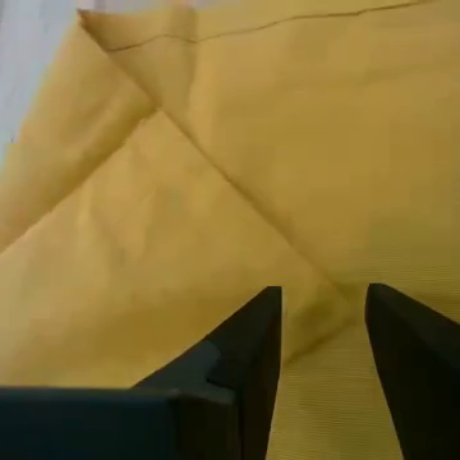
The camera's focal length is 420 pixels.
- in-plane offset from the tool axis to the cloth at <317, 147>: 0 cm to the left; 3 cm up.
